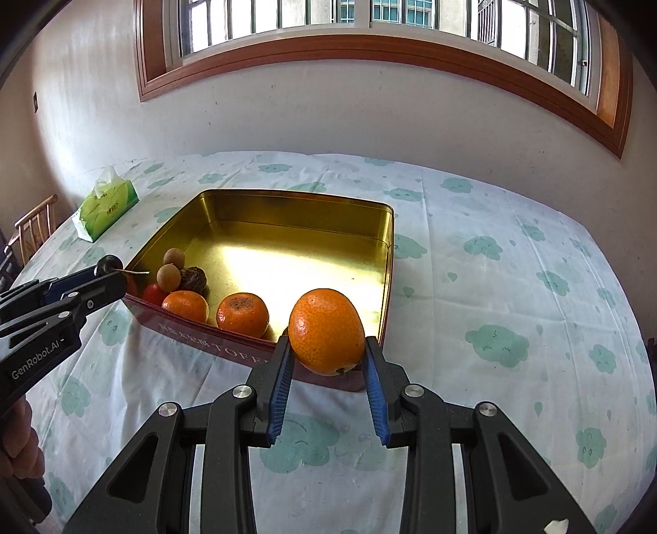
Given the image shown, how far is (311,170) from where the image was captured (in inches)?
16.62

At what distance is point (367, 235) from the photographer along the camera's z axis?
0.282 m

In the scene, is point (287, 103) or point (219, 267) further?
point (287, 103)

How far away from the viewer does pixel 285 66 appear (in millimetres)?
452

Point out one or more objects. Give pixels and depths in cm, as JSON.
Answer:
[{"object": "round orange tangerine", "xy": [327, 331], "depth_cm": 10.1}]

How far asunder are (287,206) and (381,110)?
0.405 metres

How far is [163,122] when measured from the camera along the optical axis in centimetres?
62.2

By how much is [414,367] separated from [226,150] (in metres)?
0.764

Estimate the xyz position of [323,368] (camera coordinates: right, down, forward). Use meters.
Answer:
(-0.002, 0.038, 0.103)

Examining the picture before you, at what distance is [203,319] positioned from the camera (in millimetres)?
186

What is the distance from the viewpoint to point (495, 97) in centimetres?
36.0

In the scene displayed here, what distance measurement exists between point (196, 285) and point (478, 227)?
0.364 metres

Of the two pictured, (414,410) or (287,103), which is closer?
(414,410)

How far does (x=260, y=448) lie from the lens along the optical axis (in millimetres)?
138

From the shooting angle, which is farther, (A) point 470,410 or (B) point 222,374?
(B) point 222,374

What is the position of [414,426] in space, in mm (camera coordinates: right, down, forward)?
(26, 45, 64)

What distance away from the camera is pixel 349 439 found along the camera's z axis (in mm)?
144

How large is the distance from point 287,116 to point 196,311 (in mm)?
577
